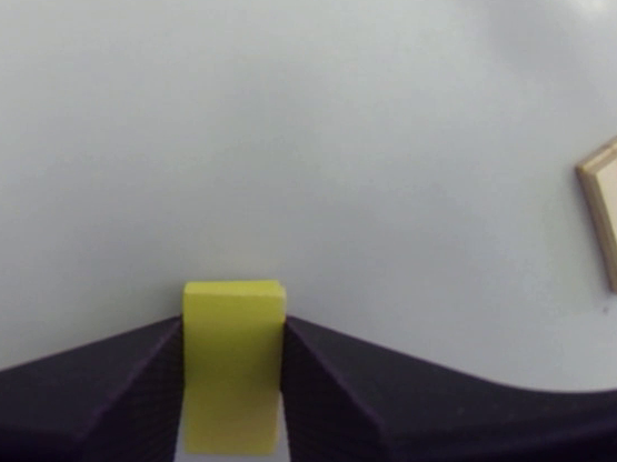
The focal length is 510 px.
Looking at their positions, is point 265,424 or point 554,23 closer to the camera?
point 554,23

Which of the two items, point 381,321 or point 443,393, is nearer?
point 443,393

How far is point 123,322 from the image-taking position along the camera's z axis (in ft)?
0.381

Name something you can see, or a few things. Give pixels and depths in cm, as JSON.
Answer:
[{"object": "yellow brick", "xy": [234, 377], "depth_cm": 12.7}]

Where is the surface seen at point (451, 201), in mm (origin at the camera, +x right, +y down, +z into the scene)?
(34, -7, 116)

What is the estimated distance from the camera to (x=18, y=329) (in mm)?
114

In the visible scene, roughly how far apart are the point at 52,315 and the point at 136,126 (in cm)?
5.3

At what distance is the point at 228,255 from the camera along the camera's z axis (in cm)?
11.4

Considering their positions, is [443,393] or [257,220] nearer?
[443,393]

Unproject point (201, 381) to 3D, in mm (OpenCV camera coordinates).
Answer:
(-27, 40, 126)

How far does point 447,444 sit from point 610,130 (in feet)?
0.351

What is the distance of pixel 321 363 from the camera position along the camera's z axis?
0.277 ft

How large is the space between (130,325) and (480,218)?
0.088m

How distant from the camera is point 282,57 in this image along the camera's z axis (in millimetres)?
107

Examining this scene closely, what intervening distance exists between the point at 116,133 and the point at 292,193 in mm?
42

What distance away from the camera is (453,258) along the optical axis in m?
0.119

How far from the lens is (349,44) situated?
10.7 cm

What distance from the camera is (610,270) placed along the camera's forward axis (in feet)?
0.399
